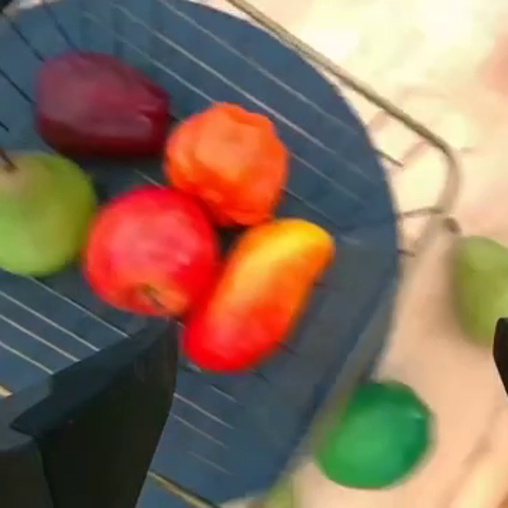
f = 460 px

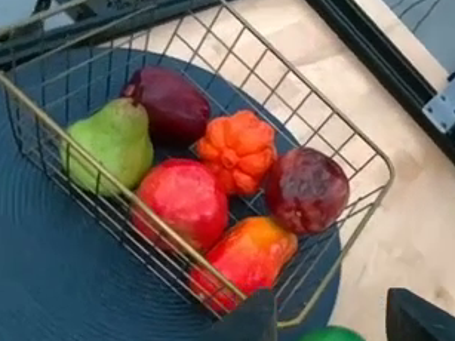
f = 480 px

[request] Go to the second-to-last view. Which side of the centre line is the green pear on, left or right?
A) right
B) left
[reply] B
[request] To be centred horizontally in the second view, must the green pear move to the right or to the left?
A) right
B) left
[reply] A
